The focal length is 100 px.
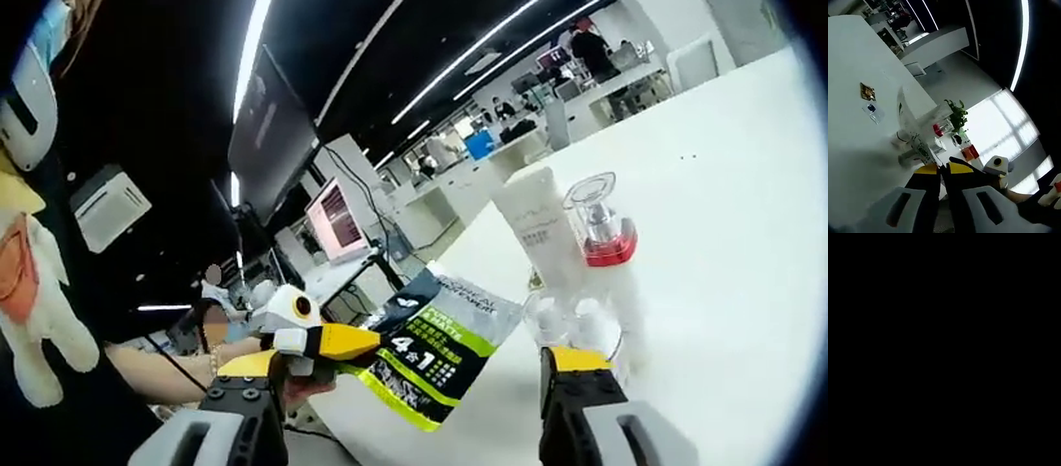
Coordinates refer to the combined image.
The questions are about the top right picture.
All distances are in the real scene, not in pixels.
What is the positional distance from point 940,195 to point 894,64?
886 mm

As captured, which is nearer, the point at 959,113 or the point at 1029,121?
the point at 959,113

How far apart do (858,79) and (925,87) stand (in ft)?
10.787

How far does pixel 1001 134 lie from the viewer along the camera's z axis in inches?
89.75

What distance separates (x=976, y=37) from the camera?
2.266m

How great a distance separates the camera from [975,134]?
2.495 m

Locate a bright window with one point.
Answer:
[1004, 123]

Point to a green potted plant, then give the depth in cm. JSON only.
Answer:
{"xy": [956, 115], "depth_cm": 106.1}

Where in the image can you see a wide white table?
(839, 92)

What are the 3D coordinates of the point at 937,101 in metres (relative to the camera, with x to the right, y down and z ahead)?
(-0.226, -0.461, 3.067)

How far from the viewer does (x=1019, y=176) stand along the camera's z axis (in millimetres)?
1684

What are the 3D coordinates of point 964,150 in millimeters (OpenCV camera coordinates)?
(302, 499, 1421)

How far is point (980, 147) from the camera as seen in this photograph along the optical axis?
2.349 meters

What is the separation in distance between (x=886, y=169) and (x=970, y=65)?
377.2cm

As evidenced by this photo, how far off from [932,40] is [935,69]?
1337mm

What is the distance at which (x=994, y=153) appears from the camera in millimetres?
2174

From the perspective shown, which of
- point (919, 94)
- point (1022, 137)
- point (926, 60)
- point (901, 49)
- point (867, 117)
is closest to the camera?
point (867, 117)

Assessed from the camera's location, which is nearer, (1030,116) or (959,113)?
(959,113)

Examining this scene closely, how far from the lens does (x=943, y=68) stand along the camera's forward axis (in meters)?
3.448

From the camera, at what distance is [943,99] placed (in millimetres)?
3029
